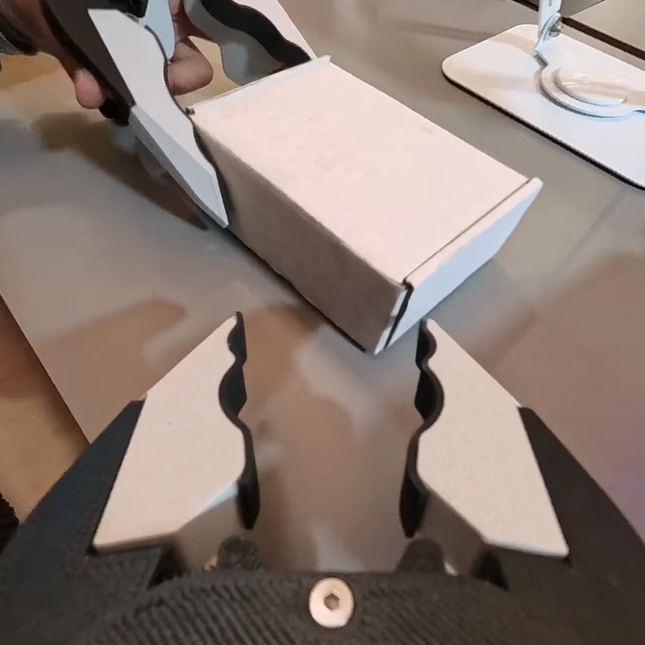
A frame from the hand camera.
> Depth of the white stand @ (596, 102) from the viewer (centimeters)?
31.5 centimeters.
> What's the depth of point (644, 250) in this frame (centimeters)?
24.0 centimeters.
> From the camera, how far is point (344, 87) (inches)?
8.9 inches.
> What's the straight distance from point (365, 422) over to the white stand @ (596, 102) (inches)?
13.5 inches.
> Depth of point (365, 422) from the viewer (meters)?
0.170 meters.
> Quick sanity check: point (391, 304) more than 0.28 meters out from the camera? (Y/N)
N.
